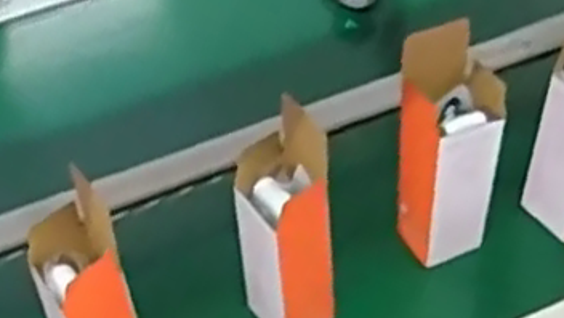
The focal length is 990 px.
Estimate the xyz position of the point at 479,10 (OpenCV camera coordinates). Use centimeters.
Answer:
(27.3, -20.4, 137.8)

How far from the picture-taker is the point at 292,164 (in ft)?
2.666

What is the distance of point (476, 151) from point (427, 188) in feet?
0.188

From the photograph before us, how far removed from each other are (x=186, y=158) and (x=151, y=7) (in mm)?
266

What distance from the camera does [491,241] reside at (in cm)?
99.5

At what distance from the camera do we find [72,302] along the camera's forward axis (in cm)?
71.9

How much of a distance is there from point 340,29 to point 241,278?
432 millimetres

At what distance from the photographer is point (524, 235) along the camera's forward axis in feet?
3.252

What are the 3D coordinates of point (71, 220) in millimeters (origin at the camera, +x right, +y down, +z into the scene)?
(-166, 49, 780)

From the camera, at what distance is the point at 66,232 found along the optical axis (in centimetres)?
77.2

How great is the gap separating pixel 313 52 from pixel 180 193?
0.330 metres

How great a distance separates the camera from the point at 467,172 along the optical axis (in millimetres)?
881

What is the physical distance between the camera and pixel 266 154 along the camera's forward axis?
0.815m

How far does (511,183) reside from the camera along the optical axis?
3.333 ft

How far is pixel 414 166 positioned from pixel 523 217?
0.178 metres

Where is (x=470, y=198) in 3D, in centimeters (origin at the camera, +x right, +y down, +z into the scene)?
(17.4, 3.6, 91.2)

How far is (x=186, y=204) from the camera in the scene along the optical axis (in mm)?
1021

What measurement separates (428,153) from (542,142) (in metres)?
0.136
